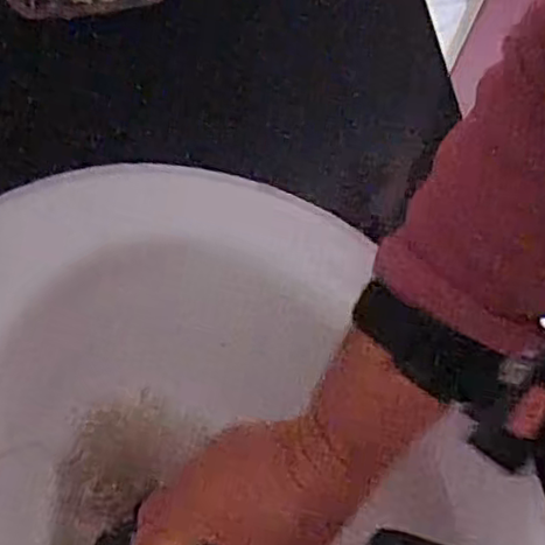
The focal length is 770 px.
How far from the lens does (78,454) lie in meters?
0.523

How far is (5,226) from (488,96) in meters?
0.323

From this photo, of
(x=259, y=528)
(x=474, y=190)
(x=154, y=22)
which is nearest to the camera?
(x=474, y=190)

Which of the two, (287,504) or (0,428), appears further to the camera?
(0,428)

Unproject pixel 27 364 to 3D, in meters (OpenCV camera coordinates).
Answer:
(-0.165, 0.062, 0.515)

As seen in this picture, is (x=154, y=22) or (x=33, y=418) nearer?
(x=33, y=418)

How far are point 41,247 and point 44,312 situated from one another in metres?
0.045

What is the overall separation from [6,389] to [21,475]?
0.057m

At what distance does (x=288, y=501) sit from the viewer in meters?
0.385

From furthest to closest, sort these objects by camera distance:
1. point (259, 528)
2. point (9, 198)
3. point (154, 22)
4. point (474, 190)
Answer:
point (154, 22), point (9, 198), point (259, 528), point (474, 190)

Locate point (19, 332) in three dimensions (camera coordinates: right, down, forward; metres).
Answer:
(-0.170, 0.040, 0.512)

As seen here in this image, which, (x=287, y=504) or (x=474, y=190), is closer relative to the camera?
(x=474, y=190)

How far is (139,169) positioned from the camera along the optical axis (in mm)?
517

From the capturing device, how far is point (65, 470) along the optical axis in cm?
51.9

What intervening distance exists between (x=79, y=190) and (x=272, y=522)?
25.0 cm

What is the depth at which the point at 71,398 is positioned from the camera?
0.526m

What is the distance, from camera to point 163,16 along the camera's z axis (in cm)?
57.2

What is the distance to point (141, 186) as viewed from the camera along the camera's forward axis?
0.508 m

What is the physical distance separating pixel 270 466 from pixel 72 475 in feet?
0.627

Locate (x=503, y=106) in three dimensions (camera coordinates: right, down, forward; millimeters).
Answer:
(96, -69, 319)

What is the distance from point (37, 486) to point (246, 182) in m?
0.245

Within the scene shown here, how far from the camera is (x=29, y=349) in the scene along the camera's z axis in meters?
0.515

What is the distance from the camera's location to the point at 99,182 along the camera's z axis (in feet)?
1.671
